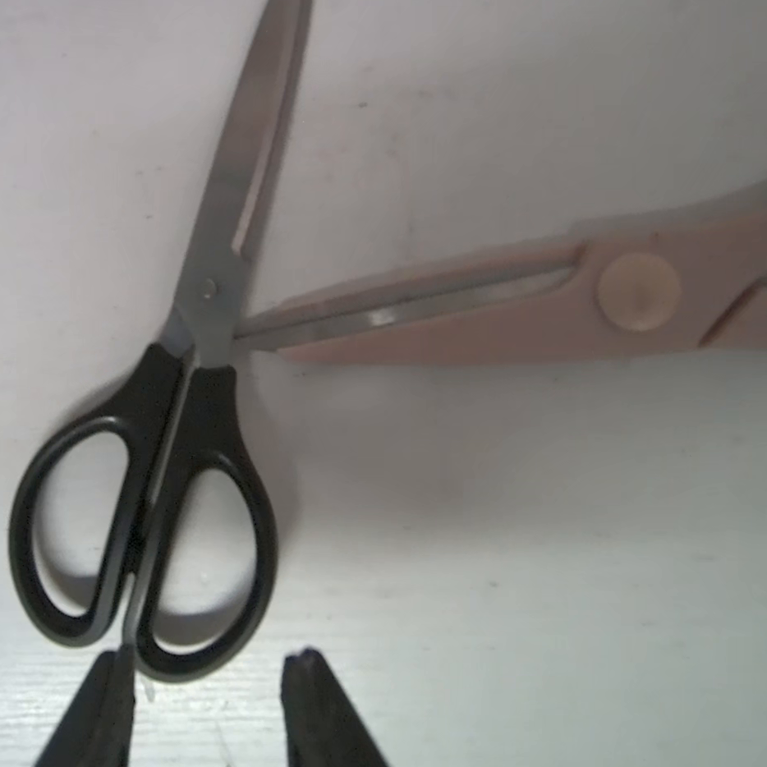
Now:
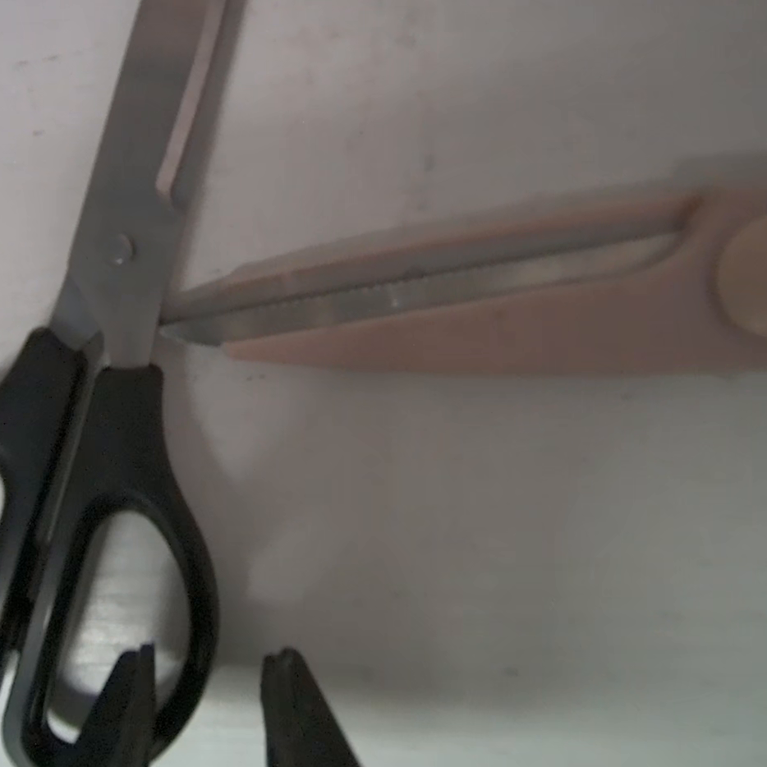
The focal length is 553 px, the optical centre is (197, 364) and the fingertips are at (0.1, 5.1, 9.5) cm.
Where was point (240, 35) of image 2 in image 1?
[284, 153]
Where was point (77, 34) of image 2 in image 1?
[175, 153]
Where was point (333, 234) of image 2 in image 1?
[349, 275]
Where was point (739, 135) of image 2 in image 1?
[609, 204]
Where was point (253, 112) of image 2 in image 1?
[293, 199]
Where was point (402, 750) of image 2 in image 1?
[419, 650]
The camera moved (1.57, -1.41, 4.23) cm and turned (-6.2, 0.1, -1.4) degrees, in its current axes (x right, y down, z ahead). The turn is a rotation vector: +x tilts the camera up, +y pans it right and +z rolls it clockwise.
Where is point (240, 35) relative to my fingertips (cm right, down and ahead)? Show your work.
Same point in image 1: (284, 153)
Lens distortion: small
Without the rotation = (284, 153) rotated by (6.2, -0.1, 1.4) degrees = (293, 84)
Shift in x = 293 − 240 = 53 px
Pixels from centre = 293 − 197 = 96 px
Depth = (focal length × move right − pixels from centre × move ahead) / shift = (553 × 1.57 − 96 × 4.23) / 53 = (868.21 − 406.08) / 53 = 462.13 / 53 = 8.7 cm
Right of the camera ≈ 0.7 cm
Down from the camera ≈ -4.8 cm
Offset = (right, down, depth) − fingertips = (0.7, -4.8, 8.7) − (0.1, 5.1, 9.5) = (0.6, -9.9, -0.8) cm
Between the fingers? no
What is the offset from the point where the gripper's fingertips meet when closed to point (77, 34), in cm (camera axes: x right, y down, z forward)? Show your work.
Same point in image 1: (175, 153)
Lens distortion: small
Without the rotation = (175, 153) rotated by (6.2, -0.1, 1.4) degrees = (179, 81)
Shift in x = 179 − 77 = 102 px
Pixels from centre = 179 − 197 = -18 px
Depth = (focal length × move right − pixels from centre × move ahead) / shift = (553 × 1.57 − (-18) × 4.23) / 102 = (868.21 − (-76.14)) / 102 = 944.35 / 102 = 9.3 cm
Right of the camera ≈ -2.0 cm
Down from the camera ≈ -5.2 cm
Offset = (right, down, depth) − fingertips = (-2.0, -5.2, 9.3) − (0.1, 5.1, 9.5) = (-2.1, -10.3, -0.2) cm
Between the fingers? no
